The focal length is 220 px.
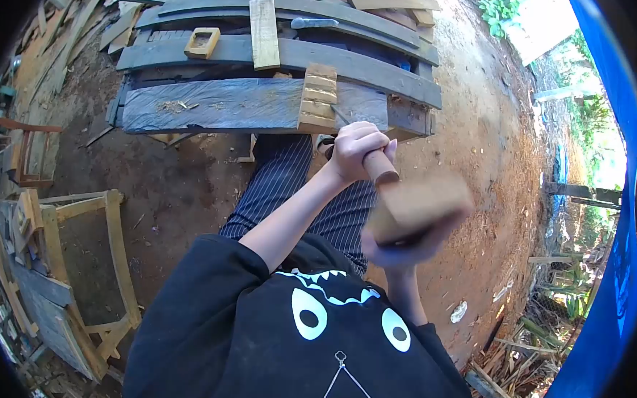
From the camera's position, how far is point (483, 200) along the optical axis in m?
1.529

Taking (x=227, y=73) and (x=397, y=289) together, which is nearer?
(x=397, y=289)

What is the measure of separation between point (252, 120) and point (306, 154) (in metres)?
0.153

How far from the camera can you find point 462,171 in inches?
55.68

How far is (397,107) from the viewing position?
57.5 centimetres

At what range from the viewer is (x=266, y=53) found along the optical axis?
40.6 centimetres

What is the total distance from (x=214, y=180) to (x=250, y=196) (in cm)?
67.1

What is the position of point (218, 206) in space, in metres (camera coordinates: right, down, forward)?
(-0.510, 0.033, 1.061)

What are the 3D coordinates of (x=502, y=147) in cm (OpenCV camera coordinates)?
(178.9, -52.5, 157.4)

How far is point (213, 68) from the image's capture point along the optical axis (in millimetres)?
452

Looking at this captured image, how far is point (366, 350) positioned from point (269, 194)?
0.373 meters

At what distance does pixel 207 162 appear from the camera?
3.374 feet

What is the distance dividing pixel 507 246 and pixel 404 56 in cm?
237.3

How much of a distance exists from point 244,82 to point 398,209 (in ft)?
1.461

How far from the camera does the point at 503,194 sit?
162.6 cm

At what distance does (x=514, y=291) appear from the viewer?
6.300ft

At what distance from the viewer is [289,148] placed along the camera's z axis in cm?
50.3

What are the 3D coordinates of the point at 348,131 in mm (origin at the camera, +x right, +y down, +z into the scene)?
(38, -85, 272)

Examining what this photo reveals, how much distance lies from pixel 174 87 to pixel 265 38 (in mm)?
242
